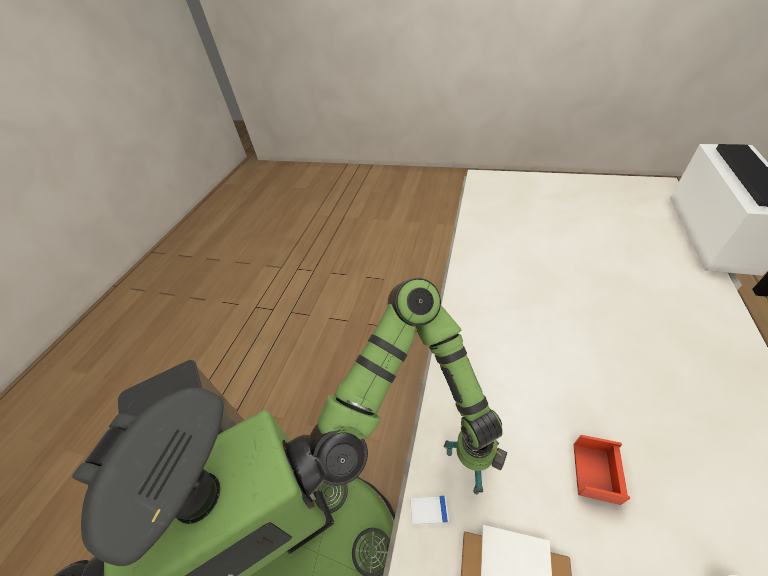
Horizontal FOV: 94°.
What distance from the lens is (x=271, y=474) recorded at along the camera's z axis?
560 mm

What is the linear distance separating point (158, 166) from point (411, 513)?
319.5cm

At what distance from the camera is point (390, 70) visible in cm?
291.3

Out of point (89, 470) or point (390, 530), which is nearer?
point (89, 470)

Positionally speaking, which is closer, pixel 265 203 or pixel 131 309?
pixel 131 309

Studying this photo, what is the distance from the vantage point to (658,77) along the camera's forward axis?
8.248 feet

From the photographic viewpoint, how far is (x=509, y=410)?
3.252ft

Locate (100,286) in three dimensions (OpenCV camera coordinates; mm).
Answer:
(-2036, -11, 2582)

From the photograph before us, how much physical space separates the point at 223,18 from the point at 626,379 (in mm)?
3719

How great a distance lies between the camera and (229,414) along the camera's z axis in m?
0.689

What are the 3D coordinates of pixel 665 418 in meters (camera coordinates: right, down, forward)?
(0.734, 0.340, 0.938)

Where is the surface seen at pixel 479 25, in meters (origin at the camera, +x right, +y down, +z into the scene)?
(0.679, -1.867, 2.557)

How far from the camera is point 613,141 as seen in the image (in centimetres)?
287.7

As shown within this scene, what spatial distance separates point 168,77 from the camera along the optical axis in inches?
114.62

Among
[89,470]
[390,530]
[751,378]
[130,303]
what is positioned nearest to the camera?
[89,470]

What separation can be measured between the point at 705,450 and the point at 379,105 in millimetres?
3121

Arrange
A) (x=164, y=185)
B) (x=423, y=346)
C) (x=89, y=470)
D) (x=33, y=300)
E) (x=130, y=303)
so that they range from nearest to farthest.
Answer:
1. (x=89, y=470)
2. (x=423, y=346)
3. (x=33, y=300)
4. (x=130, y=303)
5. (x=164, y=185)

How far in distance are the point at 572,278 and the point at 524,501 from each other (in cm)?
78.9

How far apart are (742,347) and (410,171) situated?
2.793m

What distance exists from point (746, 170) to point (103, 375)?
3.143 metres

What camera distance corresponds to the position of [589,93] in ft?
8.807

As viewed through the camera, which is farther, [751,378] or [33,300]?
[33,300]

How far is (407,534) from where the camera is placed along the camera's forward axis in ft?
2.682
